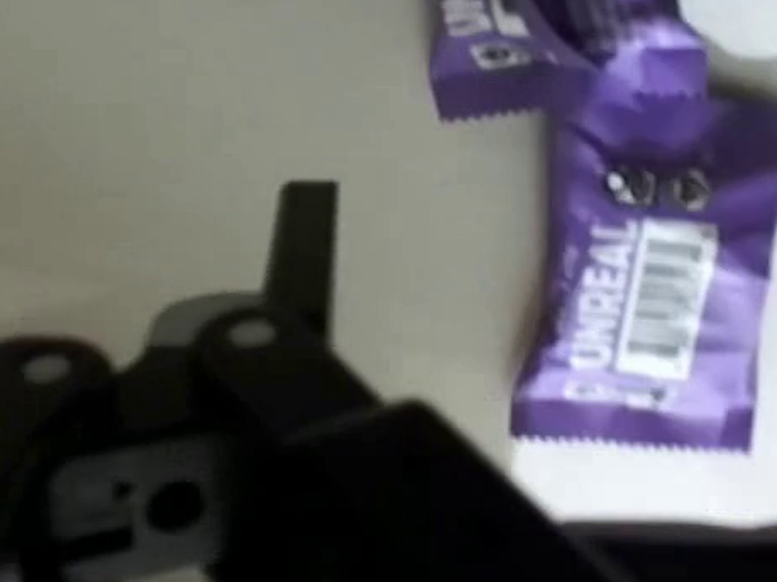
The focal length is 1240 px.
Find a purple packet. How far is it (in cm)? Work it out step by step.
Location: (676, 170)
Edges: (549, 256), (768, 285)
Span in pixels = √((768 − 549)² + (285 − 256)²) = 221 px
Actual span ≈ 4.0 cm
Depth = focal length × actual span / span in pixels = 1240 × 4.0 / 221 = 22.4 cm
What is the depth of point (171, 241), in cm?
23.9
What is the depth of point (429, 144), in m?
0.231
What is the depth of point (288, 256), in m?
0.139
